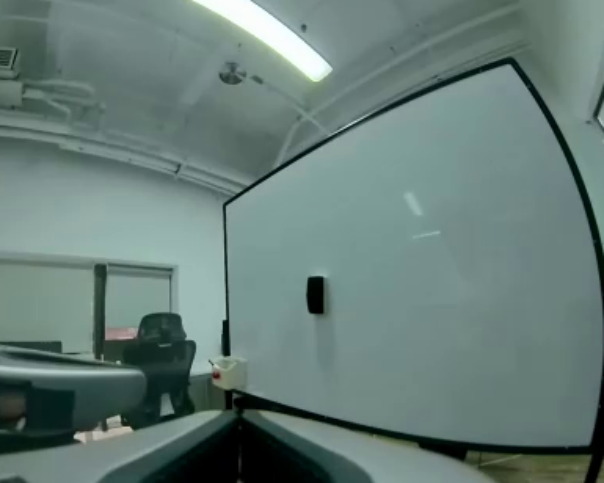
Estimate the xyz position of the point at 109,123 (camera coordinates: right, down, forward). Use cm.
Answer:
(-192.0, -140.3, 195.3)

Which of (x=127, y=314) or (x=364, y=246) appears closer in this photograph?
(x=364, y=246)

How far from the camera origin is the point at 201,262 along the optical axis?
2.598 m

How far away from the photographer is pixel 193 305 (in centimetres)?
237.9

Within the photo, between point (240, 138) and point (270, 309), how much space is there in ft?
9.245

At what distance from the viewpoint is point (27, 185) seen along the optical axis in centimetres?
131.5

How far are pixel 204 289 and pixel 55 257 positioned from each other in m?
1.620

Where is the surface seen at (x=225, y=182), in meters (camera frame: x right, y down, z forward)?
(-0.880, -0.726, 2.752)

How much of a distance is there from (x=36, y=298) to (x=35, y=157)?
1430 millimetres

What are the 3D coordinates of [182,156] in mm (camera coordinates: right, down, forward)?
(-1161, -929, 2231)

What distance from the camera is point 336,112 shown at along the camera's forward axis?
274.8cm

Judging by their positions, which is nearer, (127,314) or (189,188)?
(127,314)

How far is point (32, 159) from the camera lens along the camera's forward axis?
137.9 centimetres

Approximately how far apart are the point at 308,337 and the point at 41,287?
233.1cm

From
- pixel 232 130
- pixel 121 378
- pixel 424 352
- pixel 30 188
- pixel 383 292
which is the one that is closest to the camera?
pixel 121 378

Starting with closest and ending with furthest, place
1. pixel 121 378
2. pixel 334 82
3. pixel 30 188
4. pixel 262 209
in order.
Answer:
1. pixel 121 378
2. pixel 262 209
3. pixel 30 188
4. pixel 334 82

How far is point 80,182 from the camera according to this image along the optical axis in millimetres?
1739

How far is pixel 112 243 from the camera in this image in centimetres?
187.0

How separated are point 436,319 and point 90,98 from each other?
108.32 inches

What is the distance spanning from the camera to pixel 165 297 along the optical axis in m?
2.180

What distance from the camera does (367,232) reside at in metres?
0.666

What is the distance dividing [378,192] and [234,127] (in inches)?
106.52

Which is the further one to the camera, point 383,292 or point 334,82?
point 334,82
